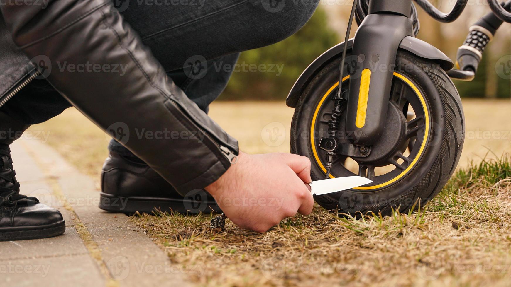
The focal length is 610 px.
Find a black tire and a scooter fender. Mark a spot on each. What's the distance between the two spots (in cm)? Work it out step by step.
Black tire: pixel (425, 159), depth ≈ 83.5 cm
Scooter fender: pixel (338, 52), depth ≈ 91.3 cm
Gap in the image plane ≈ 19.1 cm
Depth gap = 91.3 - 83.5 = 7.8 cm
Total distance = √(gap in the image plane² + depth gap²) = √(19.1² + 7.8²) = 20.6 cm
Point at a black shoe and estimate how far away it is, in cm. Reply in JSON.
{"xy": [145, 190], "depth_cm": 99.1}
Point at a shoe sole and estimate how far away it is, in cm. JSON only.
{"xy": [154, 205], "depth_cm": 98.8}
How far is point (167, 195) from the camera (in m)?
0.993
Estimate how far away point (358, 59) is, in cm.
87.9
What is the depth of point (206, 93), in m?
1.068
